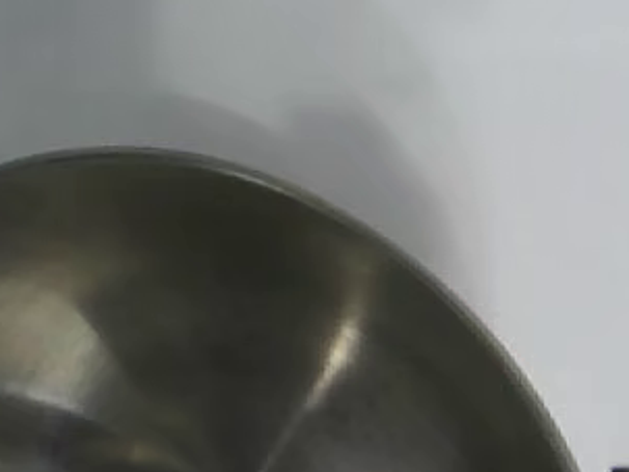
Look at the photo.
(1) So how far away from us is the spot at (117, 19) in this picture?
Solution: 345 millimetres
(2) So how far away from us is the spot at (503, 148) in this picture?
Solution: 321 millimetres
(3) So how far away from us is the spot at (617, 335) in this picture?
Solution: 312 millimetres
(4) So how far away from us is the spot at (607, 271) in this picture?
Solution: 314 millimetres
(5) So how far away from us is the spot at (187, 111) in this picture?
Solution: 339 millimetres
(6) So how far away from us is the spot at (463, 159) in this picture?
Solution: 323 millimetres
